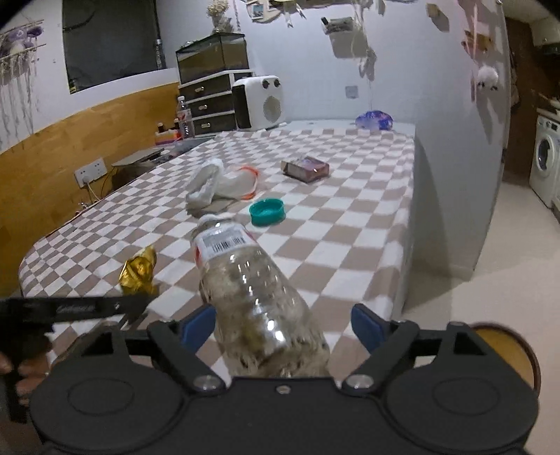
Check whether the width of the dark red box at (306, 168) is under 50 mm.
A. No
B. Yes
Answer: A.
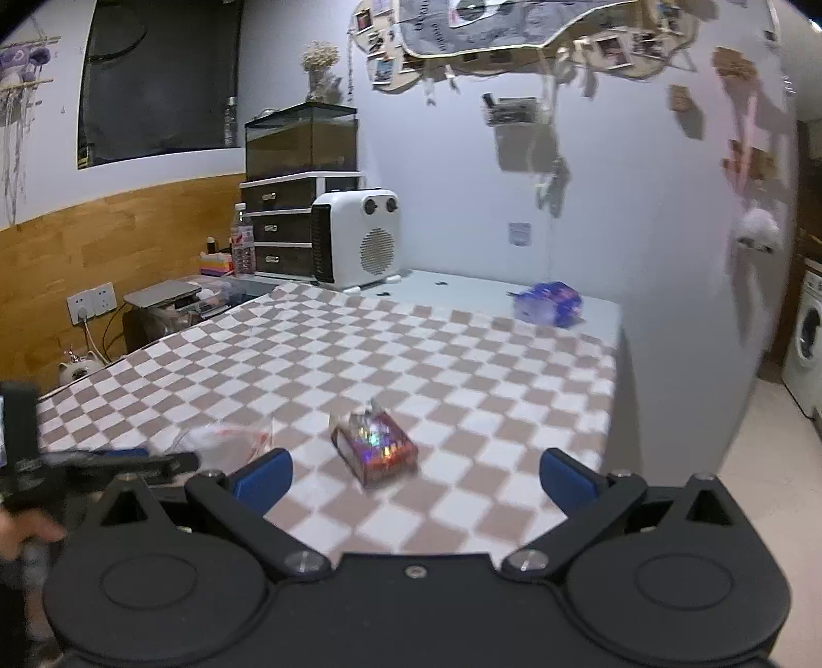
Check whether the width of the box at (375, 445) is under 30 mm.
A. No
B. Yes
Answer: A.
